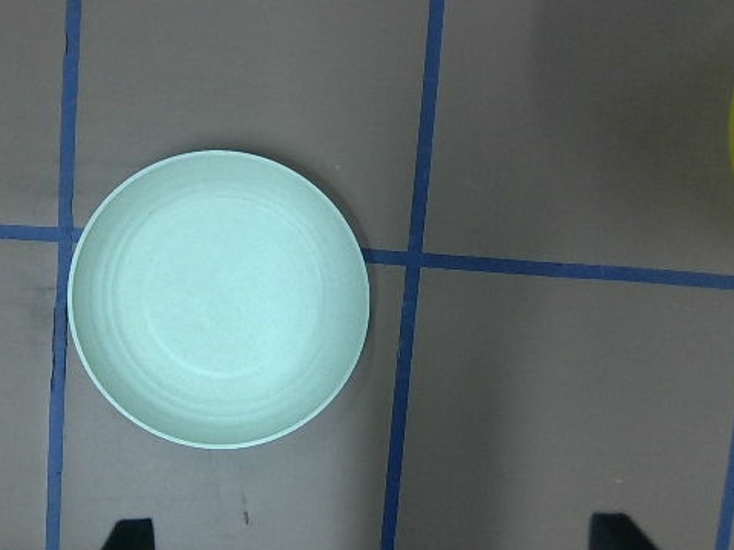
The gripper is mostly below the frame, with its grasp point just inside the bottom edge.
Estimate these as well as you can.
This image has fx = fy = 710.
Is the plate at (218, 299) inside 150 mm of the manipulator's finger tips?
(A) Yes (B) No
(B)
